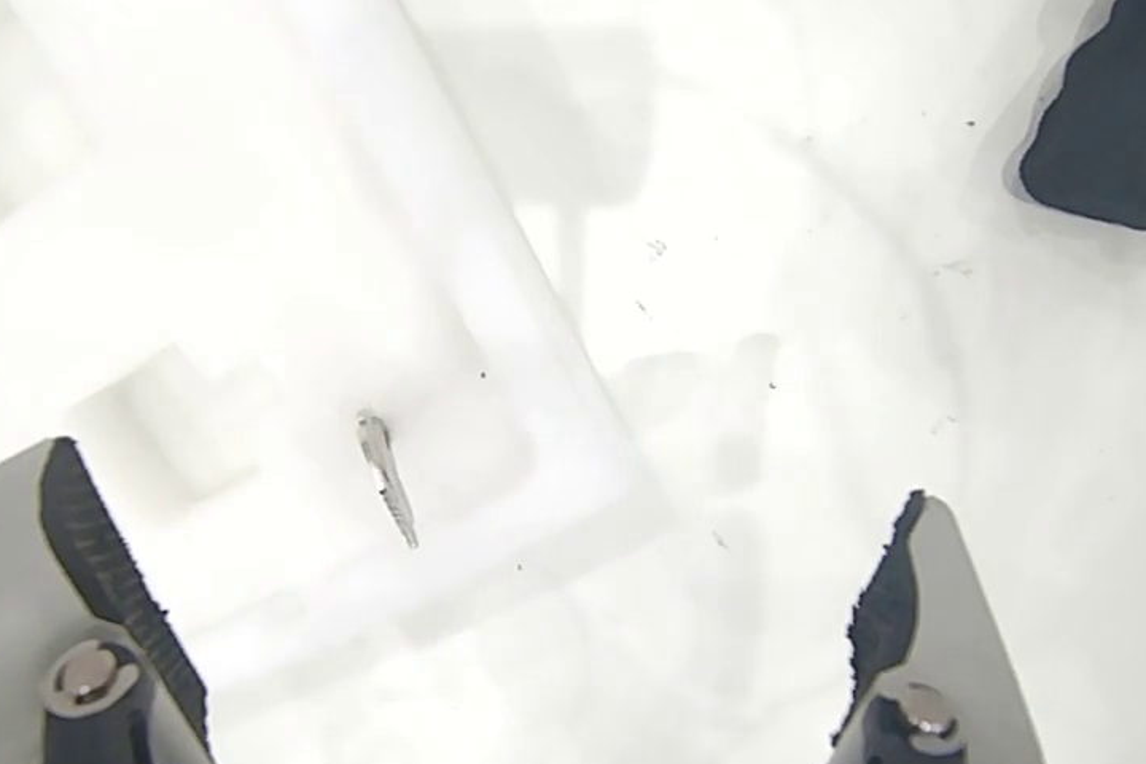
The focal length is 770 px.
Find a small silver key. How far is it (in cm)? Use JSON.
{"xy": [392, 486], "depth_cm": 19.0}
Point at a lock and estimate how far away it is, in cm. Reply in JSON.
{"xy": [1122, 123], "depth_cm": 16.0}
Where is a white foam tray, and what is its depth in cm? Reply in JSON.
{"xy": [21, 91], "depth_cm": 17.6}
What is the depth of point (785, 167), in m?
0.191
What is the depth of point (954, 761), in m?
0.081
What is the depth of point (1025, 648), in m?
0.229
